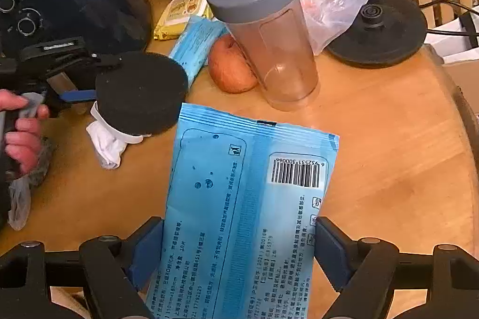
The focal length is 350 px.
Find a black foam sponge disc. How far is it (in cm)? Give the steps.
Position in the image: (141, 96)
Edges: (96, 93), (186, 93)
Apparent span = 186 - 96 = 90 px
Physical span ≈ 11.5 cm
Distance = focal length * physical span / apparent span = 350 * 11.5 / 90 = 44.7 cm
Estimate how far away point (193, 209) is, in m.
0.141
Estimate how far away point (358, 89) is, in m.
0.396
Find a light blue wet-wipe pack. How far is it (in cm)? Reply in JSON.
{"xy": [248, 183], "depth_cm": 14.5}
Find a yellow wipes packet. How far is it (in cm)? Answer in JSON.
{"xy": [188, 4], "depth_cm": 55.6}
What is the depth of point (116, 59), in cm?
44.3
